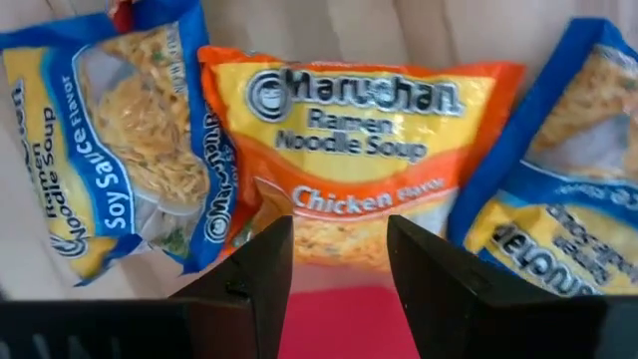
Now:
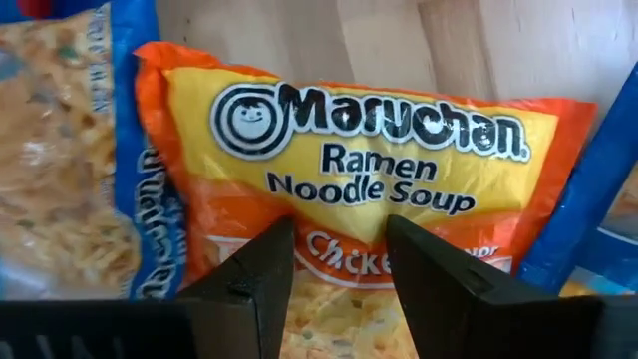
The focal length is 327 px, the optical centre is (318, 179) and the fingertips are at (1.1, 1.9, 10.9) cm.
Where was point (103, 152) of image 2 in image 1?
[183, 117]
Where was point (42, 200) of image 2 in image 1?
[152, 149]
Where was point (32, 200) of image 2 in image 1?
[147, 149]
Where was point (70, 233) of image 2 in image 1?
[167, 169]
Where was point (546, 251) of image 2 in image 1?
[482, 181]
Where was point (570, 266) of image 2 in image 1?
[495, 190]
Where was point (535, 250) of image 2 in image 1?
[474, 180]
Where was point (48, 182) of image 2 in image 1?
[155, 138]
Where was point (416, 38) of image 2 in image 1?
[389, 18]
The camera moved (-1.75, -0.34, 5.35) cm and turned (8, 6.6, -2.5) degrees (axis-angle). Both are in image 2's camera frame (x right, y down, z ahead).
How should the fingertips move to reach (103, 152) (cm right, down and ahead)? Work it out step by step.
In image 1: (183, 117)
Lens distortion: small, but the parallax is too slight for a reliable depth
Estimated depth ≈ 9.4 cm
Right of the camera = (x − centre x) × depth / focal length = (103 − 318) × 9.4 / 327 = -6.2 cm
Down from the camera = (y − centre y) × depth / focal length = (152 − 179) × 9.4 / 327 = -0.8 cm
From the fingertips = (right, down, depth) − fingertips = (-6.2, -0.8, 9.4) − (1.1, 1.9, 10.9) = (-7.3, -2.7, -1.5) cm
Between the fingers? no
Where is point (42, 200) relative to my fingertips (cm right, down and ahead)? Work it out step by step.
In image 1: (152, 149)
Lens distortion: small
Corrected for the turn = (152, 149) rotated by (-8, -6.6, 2.5) degrees = (103, 186)
Disparity in x = 103 − 42 = 61 px
Pixels from centre = 103 − 318 = -215 px
Depth = (focal length × move right − pixels from centre × move ahead) / disparity = (327 × (-1.75) − (-215) × 5.35) / 61 = (-572.25 − (-1150.25)) / 61 = 578 / 61 = 9.5 cm
Right of the camera = (x − centre x) × depth / focal length = (42 − 318) × 9.5 / 327 = -8.0 cm
Down from the camera = (y − centre y) × depth / focal length = (200 − 179) × 9.5 / 327 = 0.6 cm
From the fingertips = (right, down, depth) − fingertips = (-8.0, 0.6, 9.5) − (1.1, 1.9, 10.9) = (-9.1, -1.3, -1.4) cm
Between the fingers? no
